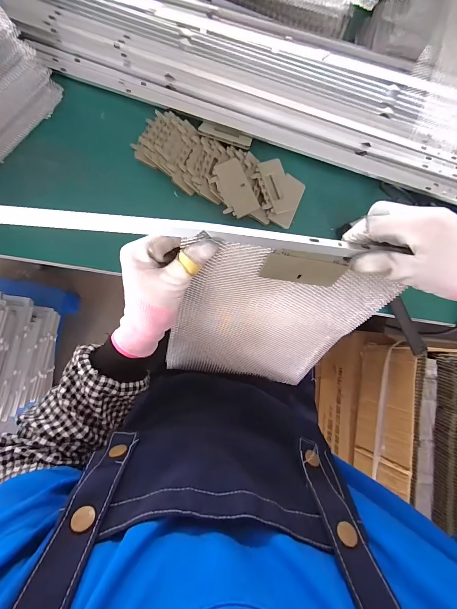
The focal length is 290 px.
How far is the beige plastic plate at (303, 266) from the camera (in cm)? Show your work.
Edges: (263, 262), (343, 274)
True size ≈ 8.5 cm
Size in pixels = √((343 - 263)² + (274 - 262)²) = 81 px
Distance from the camera = focal length · true size / size in pixels = 290 · 8.5 / 81 = 30.4 cm
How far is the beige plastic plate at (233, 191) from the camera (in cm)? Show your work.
Edges: (222, 162), (247, 215)
True size ≈ 9.3 cm
Size in pixels = √((247 - 222)² + (215 - 162)²) = 59 px
Distance from the camera = focal length · true size / size in pixels = 290 · 9.3 / 59 = 45.7 cm
